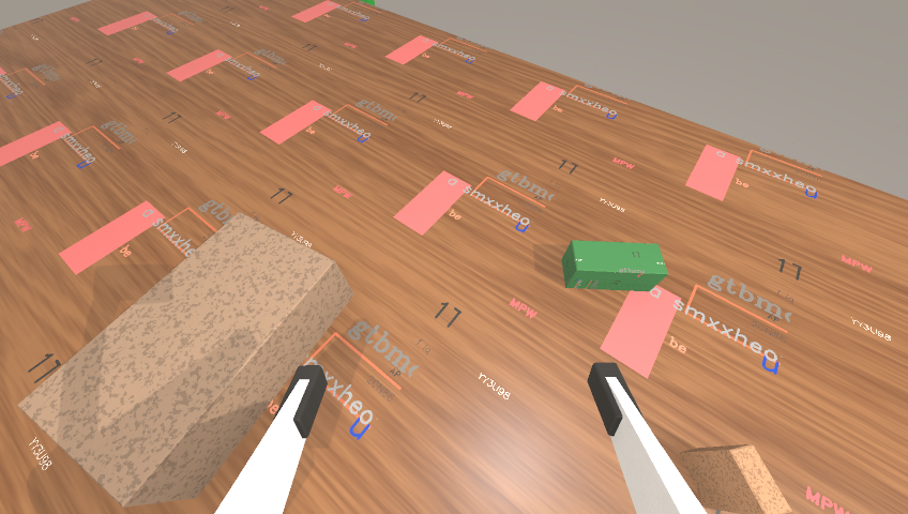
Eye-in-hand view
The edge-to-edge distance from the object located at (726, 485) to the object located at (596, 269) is 13 cm.
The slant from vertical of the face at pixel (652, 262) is 90 deg.
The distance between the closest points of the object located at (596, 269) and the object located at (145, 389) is 20 cm.
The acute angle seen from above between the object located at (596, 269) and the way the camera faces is 87 deg.
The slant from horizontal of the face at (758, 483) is 0 deg.
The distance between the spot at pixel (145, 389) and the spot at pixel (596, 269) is 33 cm.
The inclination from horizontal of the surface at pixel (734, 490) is 90 deg.
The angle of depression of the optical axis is 58 deg.
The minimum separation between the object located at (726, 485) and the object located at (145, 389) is 28 cm.
